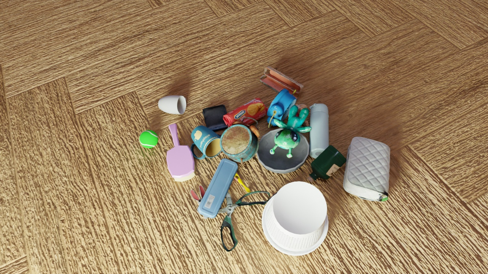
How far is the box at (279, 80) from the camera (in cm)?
137.0
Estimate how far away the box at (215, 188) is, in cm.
112.1
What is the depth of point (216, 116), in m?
1.296
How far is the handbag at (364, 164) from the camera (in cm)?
111.2
